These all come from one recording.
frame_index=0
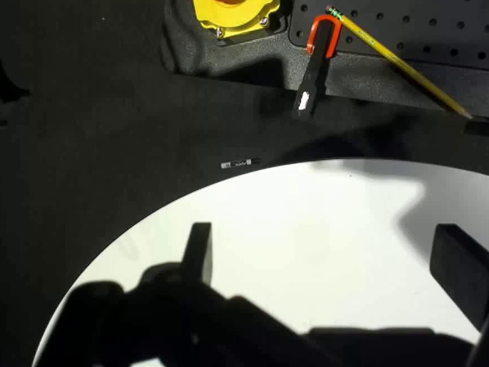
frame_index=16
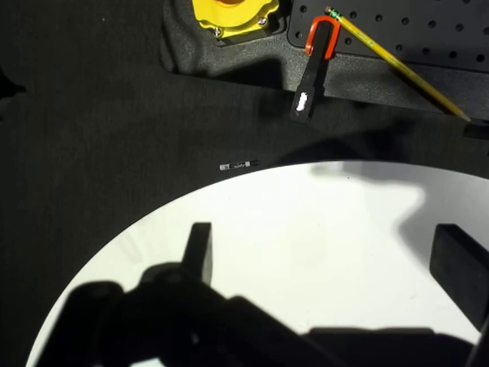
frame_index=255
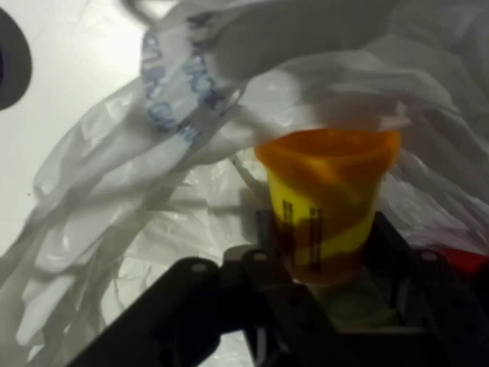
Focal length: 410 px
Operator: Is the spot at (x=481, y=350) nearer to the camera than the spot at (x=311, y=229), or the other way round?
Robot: The spot at (x=481, y=350) is the nearer one.
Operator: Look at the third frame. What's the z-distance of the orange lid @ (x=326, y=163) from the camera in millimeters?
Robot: Roughly 126 mm.
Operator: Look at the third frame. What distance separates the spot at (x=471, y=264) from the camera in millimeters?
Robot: 167 mm or so.
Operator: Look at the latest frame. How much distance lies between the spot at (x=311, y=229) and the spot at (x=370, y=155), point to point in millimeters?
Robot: Around 32 mm, point to point.
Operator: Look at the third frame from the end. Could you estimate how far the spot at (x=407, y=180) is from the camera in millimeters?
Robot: Somewhere near 457 mm.
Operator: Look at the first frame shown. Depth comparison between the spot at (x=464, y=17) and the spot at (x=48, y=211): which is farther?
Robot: Looks like the spot at (x=48, y=211).
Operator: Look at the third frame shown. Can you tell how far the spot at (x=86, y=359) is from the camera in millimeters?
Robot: The camera is 85 mm from the spot at (x=86, y=359).
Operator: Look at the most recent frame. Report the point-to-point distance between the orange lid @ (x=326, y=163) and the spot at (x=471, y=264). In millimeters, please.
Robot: 88 mm
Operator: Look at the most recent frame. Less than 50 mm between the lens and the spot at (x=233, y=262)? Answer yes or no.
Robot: No.
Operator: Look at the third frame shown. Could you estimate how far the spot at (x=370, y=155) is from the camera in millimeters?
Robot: Estimated at 126 mm.
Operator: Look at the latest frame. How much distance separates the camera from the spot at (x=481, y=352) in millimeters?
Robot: Roughly 79 mm from the viewpoint.
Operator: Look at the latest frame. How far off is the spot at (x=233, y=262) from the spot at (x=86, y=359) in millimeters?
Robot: 55 mm or so.
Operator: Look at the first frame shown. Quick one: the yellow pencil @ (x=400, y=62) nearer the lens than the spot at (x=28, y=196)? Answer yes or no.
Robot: Yes.
